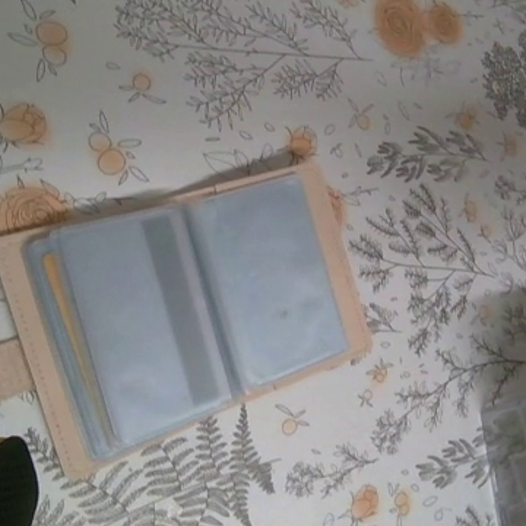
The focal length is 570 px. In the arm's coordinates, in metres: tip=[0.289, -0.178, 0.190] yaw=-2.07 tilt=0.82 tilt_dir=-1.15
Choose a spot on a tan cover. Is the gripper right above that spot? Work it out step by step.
Tan cover: pixel (78, 463)
Going straight down, the gripper lands at: (86, 396)
Offset right in the image ~ -0.001 m
Offset up in the image ~ -0.028 m
Image right, in the arm's axes = (cos(yaw), sin(yaw)) = (cos(-2.07), sin(-2.07)) = (-0.479, -0.878)
Image up, in the arm's axes = (-sin(yaw), cos(yaw)) = (0.878, -0.479)
Move = offset right * image right + offset up * image up = -0.001 * (-0.479, -0.878) + (-0.028) * (0.878, -0.479) = (-0.024, 0.014) m
Target = tip + move = (0.289, -0.178) + (-0.024, 0.014) = (0.265, -0.164) m
Distance to move = sqrt((-0.024)**2 + 0.014**2) = 0.028 m
Lined up (within 0.02 m)? 0.028 >= 0.02, so no
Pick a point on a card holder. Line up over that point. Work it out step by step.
Card holder: pixel (162, 314)
Going straight down, the gripper lands at: (86, 396)
Offset right in the image ~ 0.031 m
Offset up in the image ~ 0.034 m
Image right, in the arm's axes = (cos(yaw), sin(yaw)) = (cos(-2.07), sin(-2.07)) = (-0.479, -0.878)
Image up, in the arm's axes = (-sin(yaw), cos(yaw)) = (0.878, -0.479)
Move = offset right * image right + offset up * image up = 0.031 * (-0.479, -0.878) + 0.034 * (0.878, -0.479) = (0.015, -0.044) m
Target = tip + move = (0.289, -0.178) + (0.015, -0.044) = (0.304, -0.222) m
Distance to move = sqrt(0.015**2 + (-0.044)**2) = 0.046 m
Already lined up (within 0.02 m)? 0.046 >= 0.02, so no
